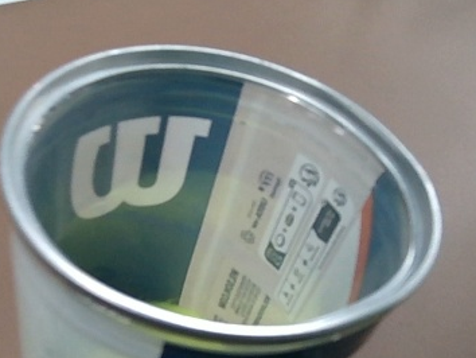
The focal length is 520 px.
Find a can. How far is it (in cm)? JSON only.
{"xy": [223, 222], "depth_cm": 16.0}
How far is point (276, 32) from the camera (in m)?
0.626
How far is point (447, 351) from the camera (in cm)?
33.3
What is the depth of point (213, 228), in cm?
16.2
